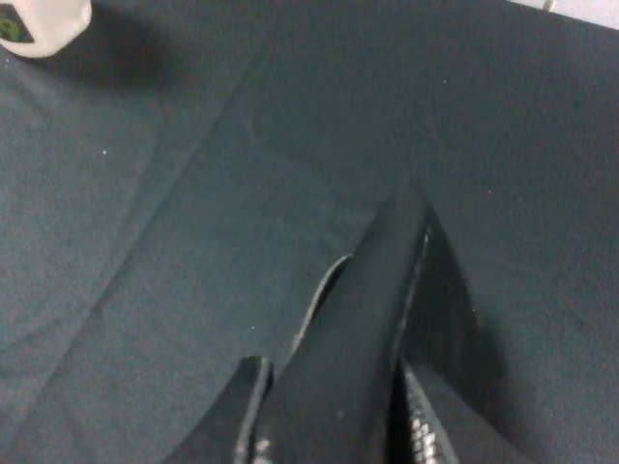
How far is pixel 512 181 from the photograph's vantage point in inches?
11.36

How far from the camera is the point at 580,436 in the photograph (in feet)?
0.772

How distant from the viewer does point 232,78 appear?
317 millimetres

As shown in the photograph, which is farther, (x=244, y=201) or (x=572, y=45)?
(x=572, y=45)

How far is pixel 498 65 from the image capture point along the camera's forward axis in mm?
321

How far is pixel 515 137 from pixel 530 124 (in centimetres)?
1.2

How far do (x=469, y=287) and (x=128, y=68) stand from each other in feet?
0.697

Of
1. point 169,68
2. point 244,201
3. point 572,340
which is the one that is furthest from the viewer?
point 169,68

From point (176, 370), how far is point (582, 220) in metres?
0.199

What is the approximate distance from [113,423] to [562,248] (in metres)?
0.211

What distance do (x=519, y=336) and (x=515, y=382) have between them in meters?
0.020

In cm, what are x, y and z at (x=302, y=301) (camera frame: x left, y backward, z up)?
(0.2, -26.0, -2.9)

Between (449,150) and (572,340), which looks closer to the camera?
(572,340)

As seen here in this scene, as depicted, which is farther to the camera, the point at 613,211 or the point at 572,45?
the point at 572,45

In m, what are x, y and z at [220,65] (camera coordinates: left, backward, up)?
(0.048, -0.321, 0.094)

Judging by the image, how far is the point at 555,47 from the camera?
0.327 metres

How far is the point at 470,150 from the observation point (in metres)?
0.297

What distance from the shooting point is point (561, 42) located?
1.078ft

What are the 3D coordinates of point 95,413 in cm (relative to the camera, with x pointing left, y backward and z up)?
(8.6, -23.9, -7.2)

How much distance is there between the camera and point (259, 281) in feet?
0.868

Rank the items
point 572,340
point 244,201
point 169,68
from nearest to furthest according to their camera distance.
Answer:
1. point 572,340
2. point 244,201
3. point 169,68

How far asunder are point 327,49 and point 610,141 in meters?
0.156

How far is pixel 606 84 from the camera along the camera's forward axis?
315 mm
